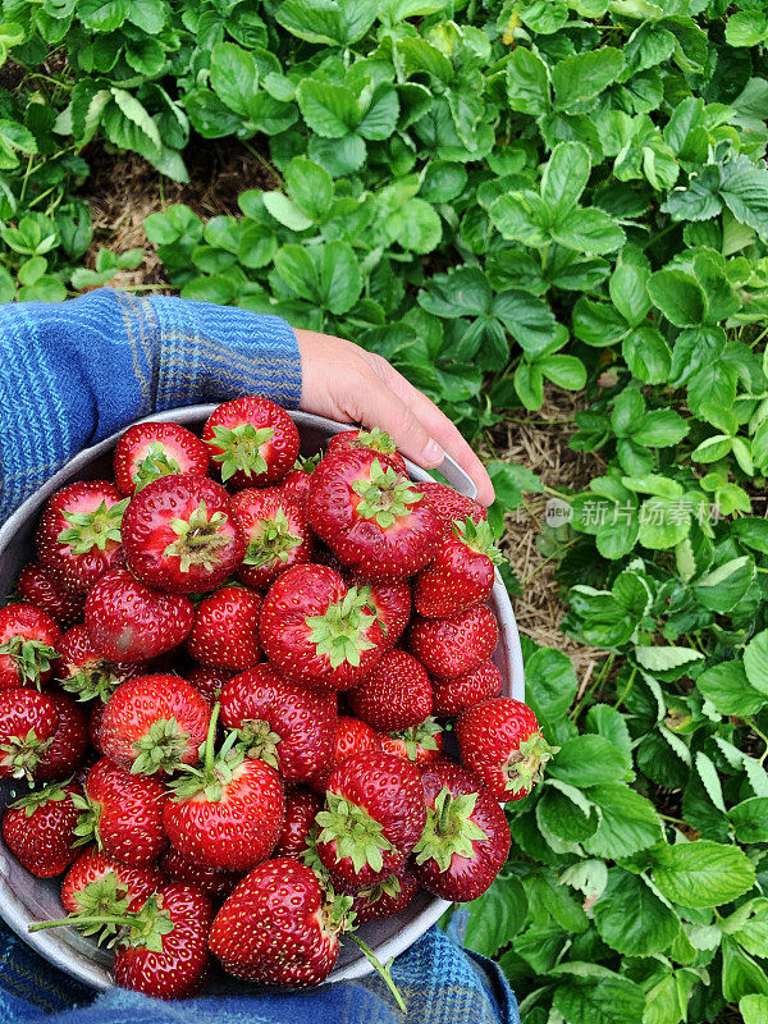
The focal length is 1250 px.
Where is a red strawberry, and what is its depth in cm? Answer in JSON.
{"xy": [458, 835], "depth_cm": 37.5}
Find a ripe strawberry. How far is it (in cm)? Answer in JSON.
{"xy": [225, 809], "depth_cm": 35.3}
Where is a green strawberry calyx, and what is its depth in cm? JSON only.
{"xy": [449, 830], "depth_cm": 37.6}
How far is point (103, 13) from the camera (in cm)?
54.9
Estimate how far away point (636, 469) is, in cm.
55.9
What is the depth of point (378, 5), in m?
0.557
